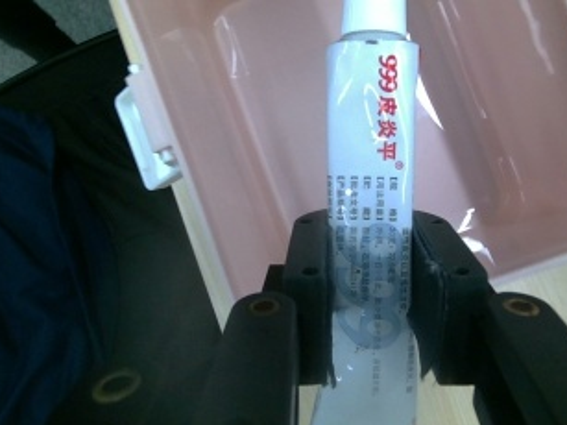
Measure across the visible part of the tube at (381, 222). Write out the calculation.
True size ≈ 2.0 cm
Edge pixels: (329, 220), (412, 224)
Size in pixels = sqrt((412 - 329)^2 + (224 - 220)^2) = 83 px
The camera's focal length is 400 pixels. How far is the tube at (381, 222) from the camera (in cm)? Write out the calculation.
Depth = focal length * true size / size in pixels = 400 * 2.0 / 83 = 9.6 cm
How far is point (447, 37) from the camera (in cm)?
26.7
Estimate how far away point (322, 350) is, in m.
0.079
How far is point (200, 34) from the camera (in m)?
0.266
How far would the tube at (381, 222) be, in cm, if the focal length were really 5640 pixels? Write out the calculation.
Depth = focal length * true size / size in pixels = 5640 * 2.0 / 83 = 135.9 cm
